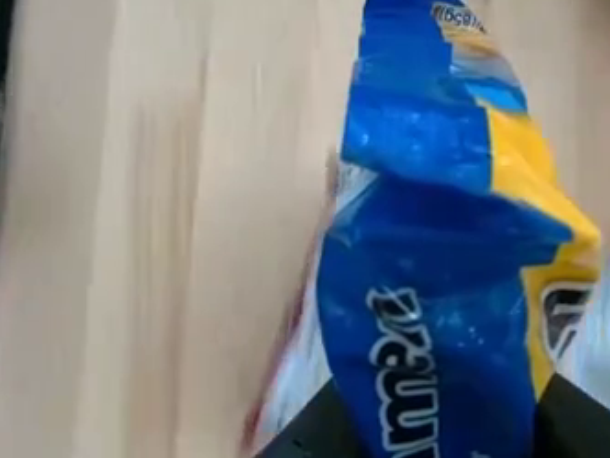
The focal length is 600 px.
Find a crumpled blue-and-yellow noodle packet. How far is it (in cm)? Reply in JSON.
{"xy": [462, 276], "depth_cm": 6.6}
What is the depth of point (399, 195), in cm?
6.6
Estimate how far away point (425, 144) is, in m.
0.069
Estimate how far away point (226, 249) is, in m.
0.284
